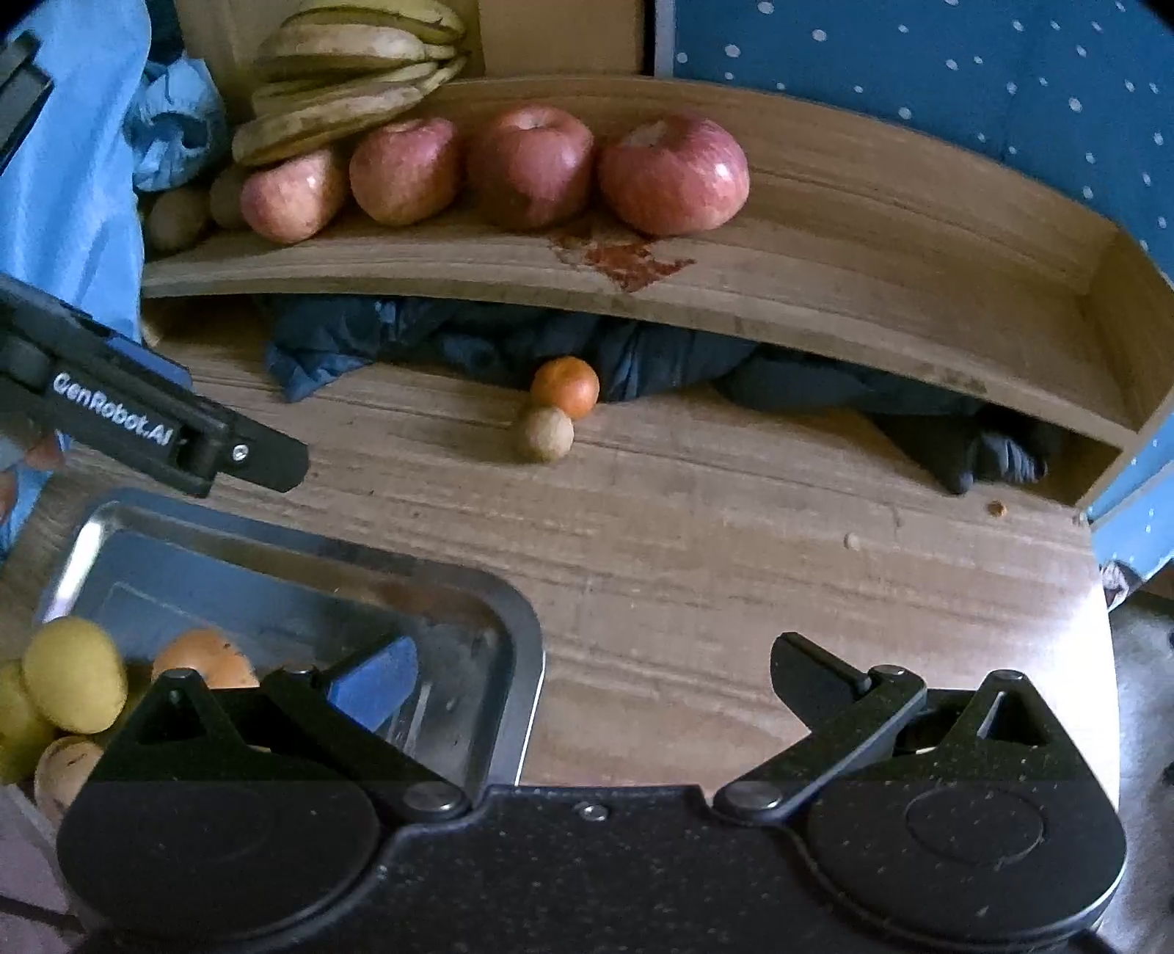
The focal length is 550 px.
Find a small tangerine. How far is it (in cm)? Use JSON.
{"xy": [566, 386], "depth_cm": 24.8}
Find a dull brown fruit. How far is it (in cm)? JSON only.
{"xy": [545, 434], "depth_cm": 23.4}
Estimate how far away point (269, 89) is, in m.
0.209
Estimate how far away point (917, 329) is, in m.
0.204
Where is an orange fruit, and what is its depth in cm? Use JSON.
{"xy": [210, 657], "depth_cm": 16.3}
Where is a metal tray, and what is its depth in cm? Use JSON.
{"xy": [525, 646], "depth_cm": 19.0}
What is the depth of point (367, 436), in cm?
26.5
